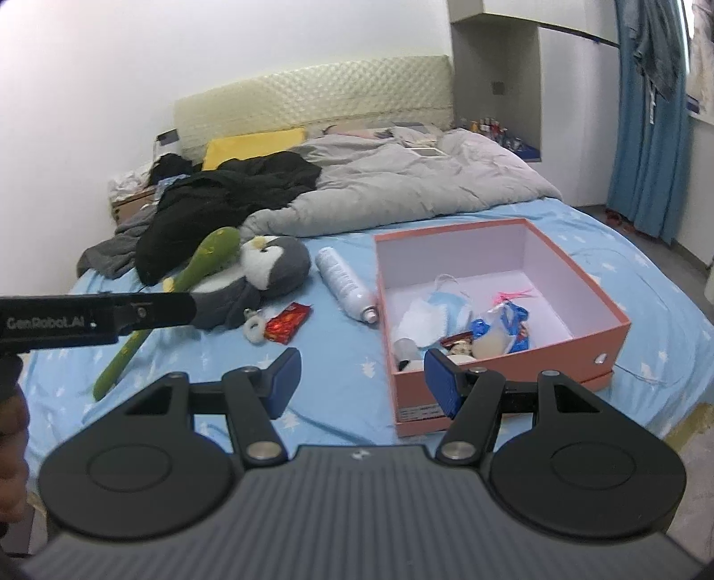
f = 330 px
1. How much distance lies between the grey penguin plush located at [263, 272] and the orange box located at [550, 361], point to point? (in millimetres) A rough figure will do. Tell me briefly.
Estimated: 497 mm.
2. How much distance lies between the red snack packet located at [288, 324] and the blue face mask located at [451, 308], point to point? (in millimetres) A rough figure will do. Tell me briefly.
Estimated: 283 mm.
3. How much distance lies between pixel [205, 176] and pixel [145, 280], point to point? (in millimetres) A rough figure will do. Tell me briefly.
Estimated: 337 mm.
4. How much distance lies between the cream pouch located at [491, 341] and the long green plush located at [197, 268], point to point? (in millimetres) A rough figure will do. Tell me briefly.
Estimated: 515 mm.
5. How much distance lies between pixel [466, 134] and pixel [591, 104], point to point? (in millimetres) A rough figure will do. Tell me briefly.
Estimated: 1123 mm.
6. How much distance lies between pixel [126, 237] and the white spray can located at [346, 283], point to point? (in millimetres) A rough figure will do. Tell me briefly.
Estimated: 956 mm.
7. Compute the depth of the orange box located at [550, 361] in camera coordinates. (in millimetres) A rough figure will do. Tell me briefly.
Roughly 316 mm.
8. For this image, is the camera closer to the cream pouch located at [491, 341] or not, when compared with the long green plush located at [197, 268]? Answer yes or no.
yes
